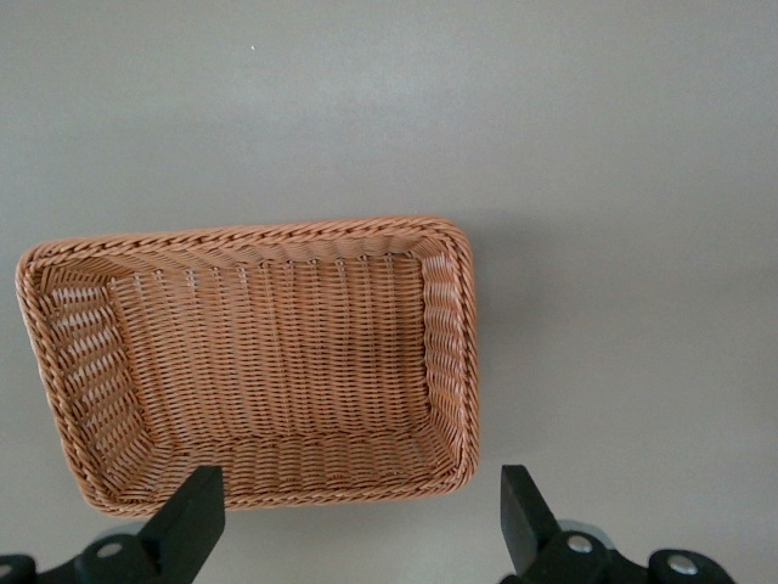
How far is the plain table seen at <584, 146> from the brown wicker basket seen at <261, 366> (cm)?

approximately 34.0 cm

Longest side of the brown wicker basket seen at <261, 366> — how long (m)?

approximately 0.340 m

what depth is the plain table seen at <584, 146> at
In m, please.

approximately 0.394 m

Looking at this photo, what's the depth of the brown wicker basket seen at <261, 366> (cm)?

approximately 42.9 cm

